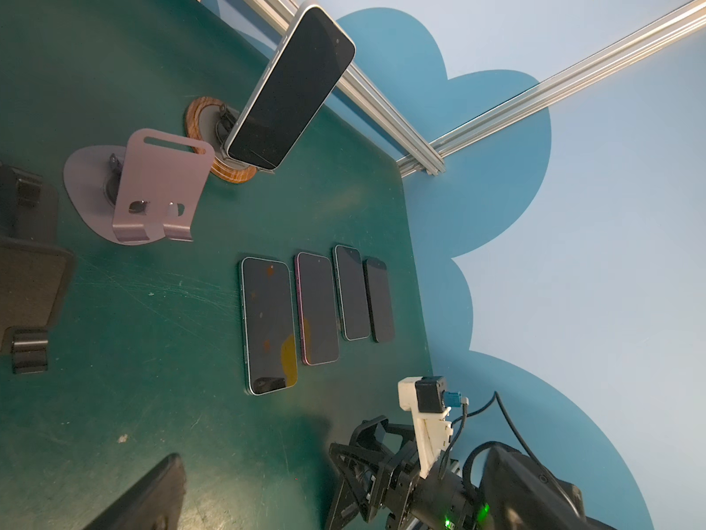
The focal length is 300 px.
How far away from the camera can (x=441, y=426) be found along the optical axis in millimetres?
303

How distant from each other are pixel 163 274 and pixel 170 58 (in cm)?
22.8

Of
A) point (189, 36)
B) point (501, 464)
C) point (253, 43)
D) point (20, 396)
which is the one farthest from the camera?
point (253, 43)

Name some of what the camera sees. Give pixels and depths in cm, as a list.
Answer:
- flat black-screened phones [267, 321]: 34.1 cm

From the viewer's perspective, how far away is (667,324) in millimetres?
538

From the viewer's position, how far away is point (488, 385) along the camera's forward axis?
0.66 meters

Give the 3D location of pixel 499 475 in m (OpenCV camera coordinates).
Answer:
(0.041, 0.055, 0.082)

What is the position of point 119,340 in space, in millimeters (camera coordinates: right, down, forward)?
(-190, 57, 224)

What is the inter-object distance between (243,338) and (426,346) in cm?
49.5

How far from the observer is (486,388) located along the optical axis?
0.66 meters

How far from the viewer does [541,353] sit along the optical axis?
621 millimetres

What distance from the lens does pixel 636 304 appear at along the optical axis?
1.837 ft

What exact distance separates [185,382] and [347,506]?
0.796ft

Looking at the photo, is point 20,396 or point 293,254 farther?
point 293,254

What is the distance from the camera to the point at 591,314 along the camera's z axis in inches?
23.21

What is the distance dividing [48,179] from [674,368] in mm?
860

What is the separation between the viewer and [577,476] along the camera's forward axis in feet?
1.85

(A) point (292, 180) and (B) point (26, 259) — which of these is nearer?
(B) point (26, 259)
